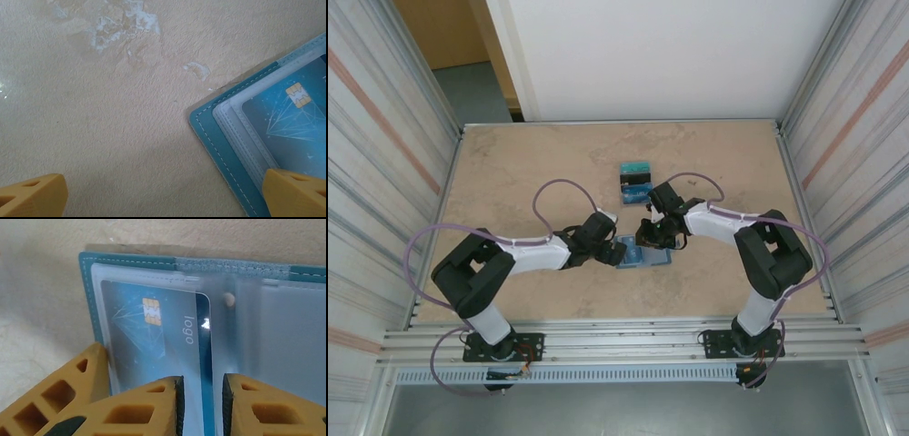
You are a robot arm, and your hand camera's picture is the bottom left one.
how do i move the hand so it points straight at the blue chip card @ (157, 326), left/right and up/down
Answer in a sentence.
The gripper is lined up with the blue chip card @ (157, 326) once it moves 2.0 centimetres left and 0.9 centimetres up.
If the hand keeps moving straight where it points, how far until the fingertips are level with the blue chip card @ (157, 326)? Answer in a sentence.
Along where the gripper points, the separation between its tips and the blue chip card @ (157, 326) is 2.4 centimetres.
